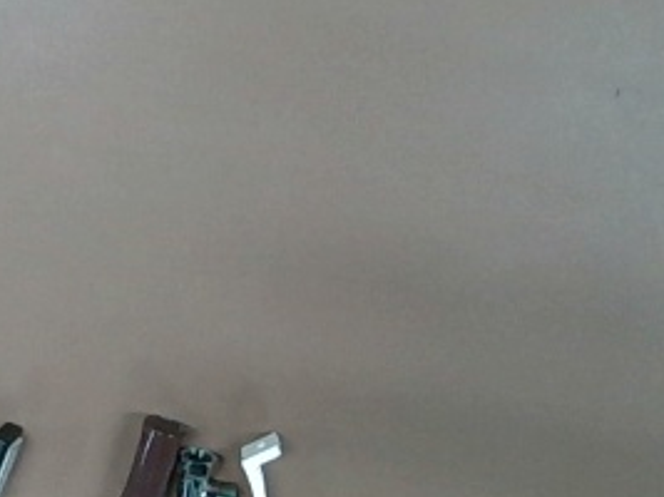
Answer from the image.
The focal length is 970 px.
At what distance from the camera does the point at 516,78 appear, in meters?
I'd estimate 0.624 m.
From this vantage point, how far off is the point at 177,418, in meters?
The camera is 0.623 m from the point at 177,418.
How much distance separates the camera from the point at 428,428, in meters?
Roughly 0.652 m from the viewpoint.
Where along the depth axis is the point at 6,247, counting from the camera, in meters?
That's 0.586 m.
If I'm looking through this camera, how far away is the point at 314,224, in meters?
The point at 314,224 sits about 0.617 m away.
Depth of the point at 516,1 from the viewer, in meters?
That's 0.615 m.
